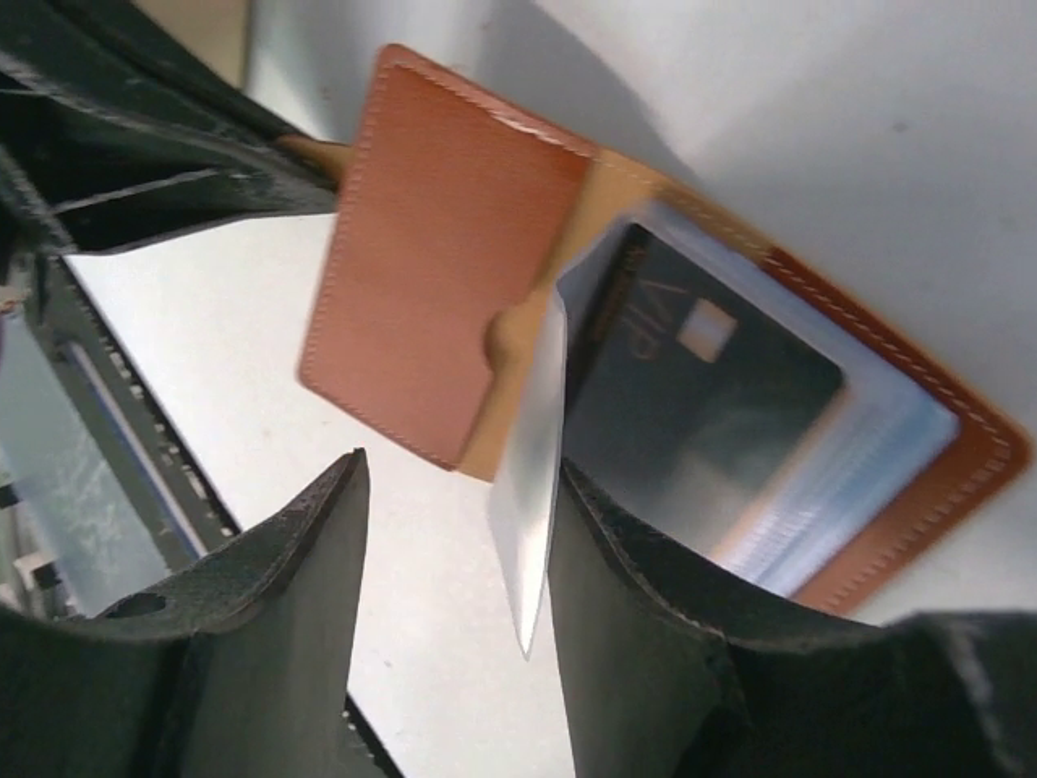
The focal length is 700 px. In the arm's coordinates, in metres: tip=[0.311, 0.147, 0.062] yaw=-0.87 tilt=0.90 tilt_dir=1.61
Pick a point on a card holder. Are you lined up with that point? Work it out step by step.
Card holder: at (482, 193)
Where the gripper would land if lowered straight down: (535, 428)
Error right in the image ≈ -0.023 m
Error up in the image ≈ 0.052 m
Image right, in the arm's axes = (cos(yaw), sin(yaw)) = (cos(-0.87), sin(-0.87)) = (0.645, -0.764)
Image up, in the arm's axes = (-sin(yaw), cos(yaw)) = (0.764, 0.645)
Move = error right · image right + error up · image up = -0.023 · (0.645, -0.764) + 0.052 · (0.764, 0.645) = (0.025, 0.051) m
Goal = tip + move = (0.311, 0.147) + (0.025, 0.051) = (0.336, 0.198) m
Distance to move = √(0.025² + 0.051²) = 0.057 m
Lined up (within 0.02 m)? 0.057 ≥ 0.02, so no
